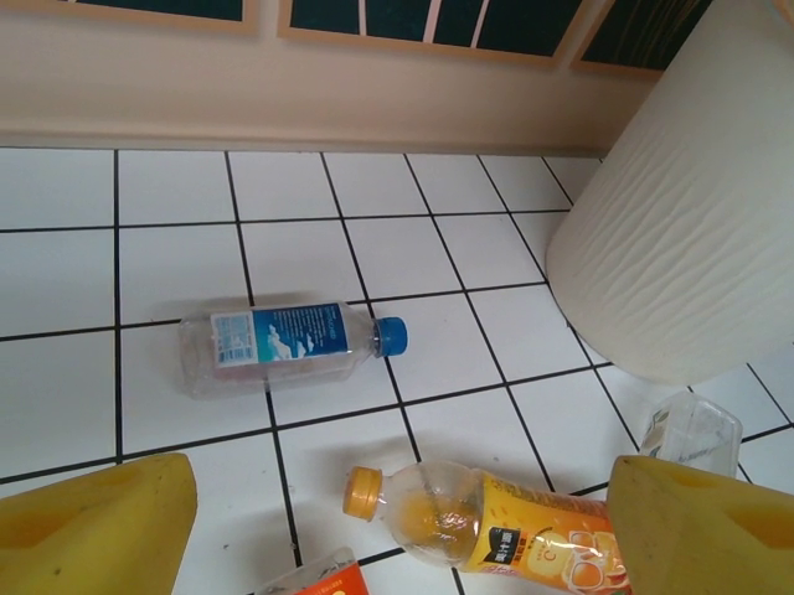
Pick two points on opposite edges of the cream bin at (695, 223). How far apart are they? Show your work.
True size ~ 27.3 cm
Opposite edges: (669, 65), (669, 383)
Apparent size = 383 - 65 = 318 px
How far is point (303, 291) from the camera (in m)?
0.426
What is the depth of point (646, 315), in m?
0.408
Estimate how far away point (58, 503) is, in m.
0.071
